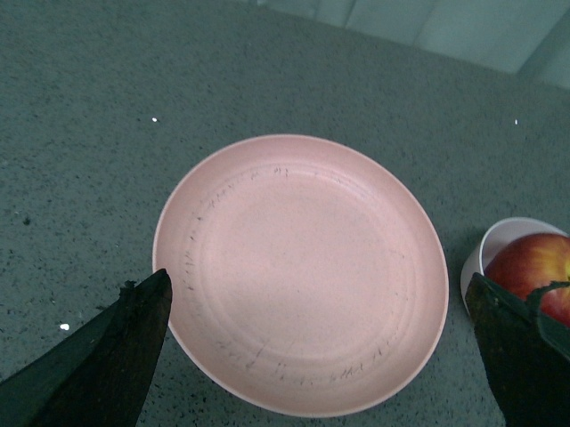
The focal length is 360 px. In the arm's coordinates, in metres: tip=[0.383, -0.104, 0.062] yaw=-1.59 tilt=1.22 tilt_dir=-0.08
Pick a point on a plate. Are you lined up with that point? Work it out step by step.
Plate: at (301, 257)
Going straight down, the gripper lands at: (255, 399)
Error right in the image ≈ 0.031 m
Error up in the image ≈ 0.108 m
Image right, in the arm's axes = (cos(yaw), sin(yaw)) = (cos(-1.59), sin(-1.59)) = (-0.019, -1.000)
Image up, in the arm's axes = (-sin(yaw), cos(yaw)) = (1.000, -0.019)
Move = error right * image right + error up * image up = 0.031 * (-0.019, -1.000) + 0.108 * (1.000, -0.019) = (0.107, -0.033) m
New position = tip + move = (0.383, -0.104) + (0.107, -0.033) = (0.490, -0.137) m
Distance to move = sqrt(0.107^2 + (-0.033)^2) = 0.112 m
Lined up (within 0.02 m)? 0.112 >= 0.02, so no
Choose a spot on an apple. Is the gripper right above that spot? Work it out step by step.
Apple: at (535, 260)
Going straight down, the gripper lands at: (255, 399)
Error right in the image ≈ 0.194 m
Error up in the image ≈ 0.092 m
Image right, in the arm's axes = (cos(yaw), sin(yaw)) = (cos(-1.59), sin(-1.59)) = (-0.019, -1.000)
Image up, in the arm's axes = (-sin(yaw), cos(yaw)) = (1.000, -0.019)
Move = error right * image right + error up * image up = 0.194 * (-0.019, -1.000) + 0.092 * (1.000, -0.019) = (0.088, -0.196) m
New position = tip + move = (0.383, -0.104) + (0.088, -0.196) = (0.471, -0.300) m
Distance to move = sqrt(0.088^2 + (-0.196)^2) = 0.215 m
Lined up (within 0.02 m)? 0.215 >= 0.02, so no
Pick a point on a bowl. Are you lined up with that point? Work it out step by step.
Bowl: at (508, 230)
Going straight down, the gripper lands at: (255, 399)
Error right in the image ≈ 0.206 m
Error up in the image ≈ 0.137 m
Image right, in the arm's axes = (cos(yaw), sin(yaw)) = (cos(-1.59), sin(-1.59)) = (-0.019, -1.000)
Image up, in the arm's axes = (-sin(yaw), cos(yaw)) = (1.000, -0.019)
Move = error right * image right + error up * image up = 0.206 * (-0.019, -1.000) + 0.137 * (1.000, -0.019) = (0.133, -0.209) m
New position = tip + move = (0.383, -0.104) + (0.133, -0.209) = (0.516, -0.313) m
Distance to move = sqrt(0.133^2 + (-0.209)^2) = 0.248 m
Lined up (within 0.02 m)? 0.248 >= 0.02, so no
